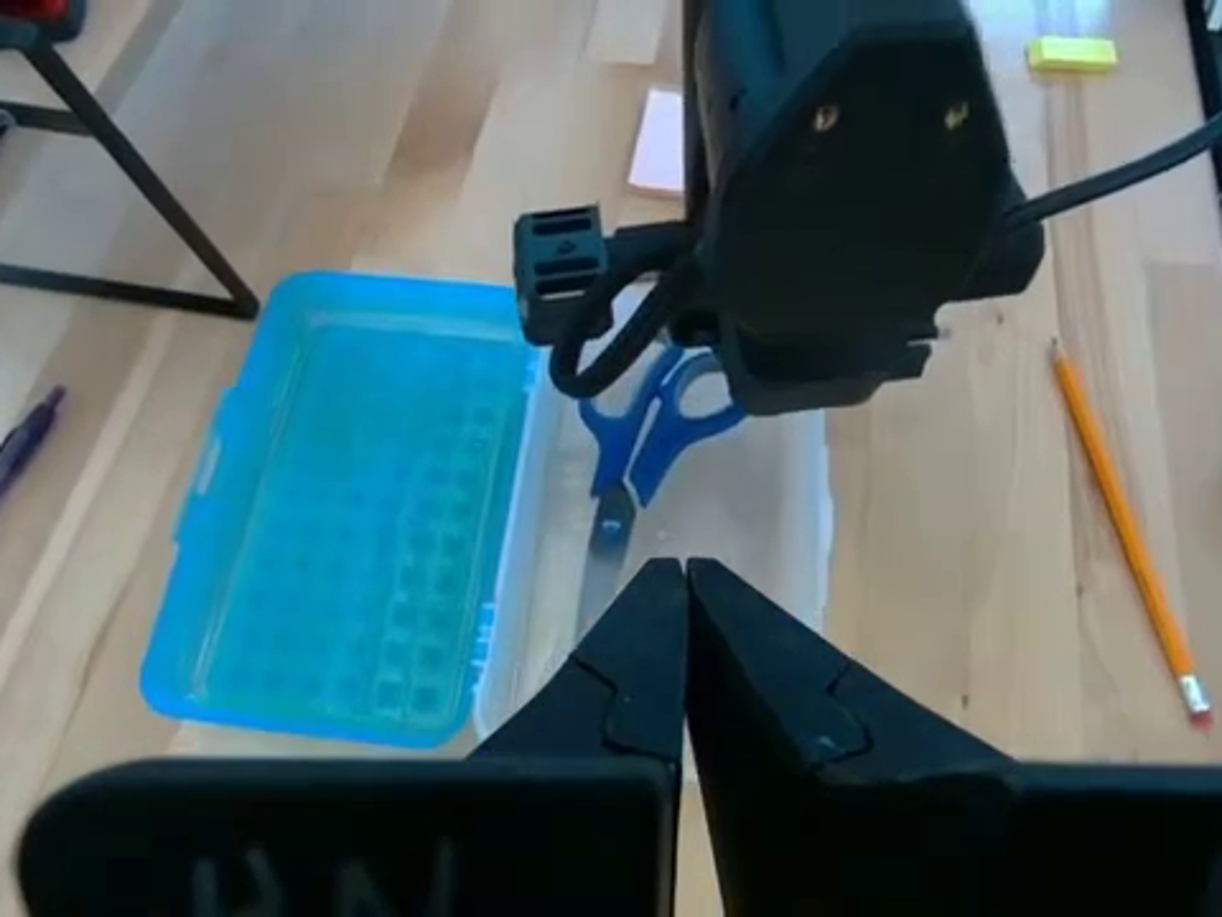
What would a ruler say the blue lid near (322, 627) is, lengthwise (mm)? 213 mm.
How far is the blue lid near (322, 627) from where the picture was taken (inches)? 14.2 in.
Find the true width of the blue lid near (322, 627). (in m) 0.137 m.
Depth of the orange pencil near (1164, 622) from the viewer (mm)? 355 mm.
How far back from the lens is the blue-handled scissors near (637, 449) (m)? 0.381 m.
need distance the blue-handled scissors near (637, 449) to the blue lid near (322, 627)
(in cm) 16.1 cm.
